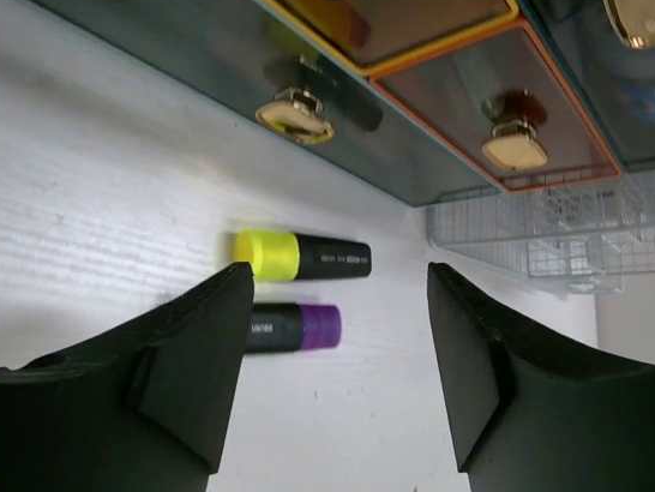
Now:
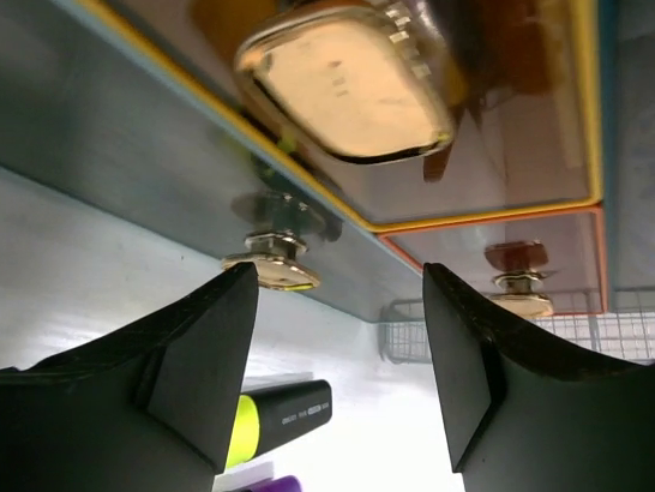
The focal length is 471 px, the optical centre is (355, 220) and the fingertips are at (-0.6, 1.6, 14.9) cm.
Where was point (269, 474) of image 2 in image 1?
[315, 295]
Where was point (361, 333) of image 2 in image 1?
[407, 217]
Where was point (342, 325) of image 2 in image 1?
[387, 206]
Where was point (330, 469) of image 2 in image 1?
[372, 316]
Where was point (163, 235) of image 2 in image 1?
[219, 102]
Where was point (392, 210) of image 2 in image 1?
[372, 50]
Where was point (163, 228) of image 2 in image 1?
[218, 95]
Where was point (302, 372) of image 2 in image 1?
[345, 233]
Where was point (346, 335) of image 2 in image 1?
[391, 215]
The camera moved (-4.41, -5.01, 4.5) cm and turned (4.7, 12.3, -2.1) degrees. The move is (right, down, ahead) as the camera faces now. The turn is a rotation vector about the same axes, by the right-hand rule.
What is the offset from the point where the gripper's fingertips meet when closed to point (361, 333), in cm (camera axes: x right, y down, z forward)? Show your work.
In image 1: (407, 217)
Lens distortion: small
Without the rotation = (407, 217) rotated by (-4.7, -12.3, 2.1) degrees = (305, 256)
Parallax in y = 256 - 333 = -77 px
Pixels from centre = 256 - 220 = 36 px
Depth = (focal length * move down - pixels from centre * move ahead) / parallax = (471 * (-5.01) - 36 * 4.5) / (-77) = (-2359.71 - 162) / (-77) = -2521.71 / (-77) = 32.7 cm
Right of the camera = (x - centre x) * depth / focal length = (361 - 355) * 32.7 / 471 = 0.4 cm
Down from the camera = (y - centre y) * depth / focal length = (333 - 220) * 32.7 / 471 = 7.8 cm
From the fingertips = (right, down, depth) - fingertips = (0.4, 7.8, 32.7) - (-0.6, 1.6, 14.9) = (1.0, 6.2, 17.8) cm
If I closed now, would that point be between the fingertips? no
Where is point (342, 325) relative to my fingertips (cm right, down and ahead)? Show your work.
In image 1: (387, 206)
Lens distortion: small
Without the rotation = (387, 206) rotated by (-4.7, -12.3, 2.1) degrees = (285, 244)
Parallax in y = 244 - 325 = -81 px
Pixels from centre = 244 - 220 = 24 px
Depth = (focal length * move down - pixels from centre * move ahead) / parallax = (471 * (-5.01) - 24 * 4.5) / (-81) = (-2359.71 - 108) / (-81) = -2467.71 / (-81) = 30.5 cm
Right of the camera = (x - centre x) * depth / focal length = (342 - 355) * 30.5 / 471 = -0.8 cm
Down from the camera = (y - centre y) * depth / focal length = (325 - 220) * 30.5 / 471 = 6.8 cm
From the fingertips = (right, down, depth) - fingertips = (-0.8, 6.8, 30.5) - (-0.6, 1.6, 14.9) = (-0.2, 5.2, 15.6) cm
If I closed now, would that point be between the fingertips? no
